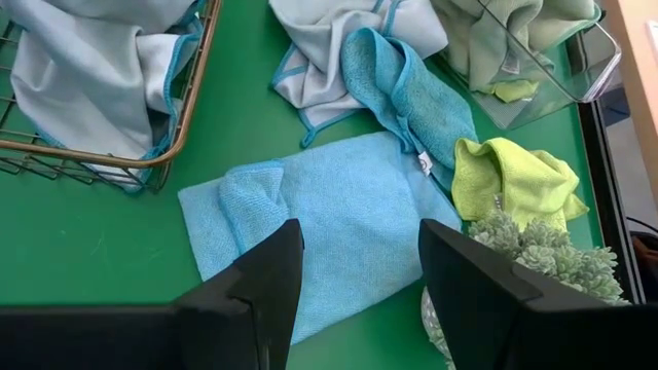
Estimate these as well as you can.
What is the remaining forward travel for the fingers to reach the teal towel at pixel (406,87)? I'd say 25.5cm.
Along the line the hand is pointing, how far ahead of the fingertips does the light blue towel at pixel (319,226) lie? About 16.8cm.
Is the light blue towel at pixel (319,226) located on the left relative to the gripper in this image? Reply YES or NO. YES.
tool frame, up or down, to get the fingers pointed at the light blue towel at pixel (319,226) Shift down.
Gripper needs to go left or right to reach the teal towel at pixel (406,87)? Easy: right.
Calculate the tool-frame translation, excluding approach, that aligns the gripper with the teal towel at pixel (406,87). Go 6.8cm to the right and 3.0cm up.
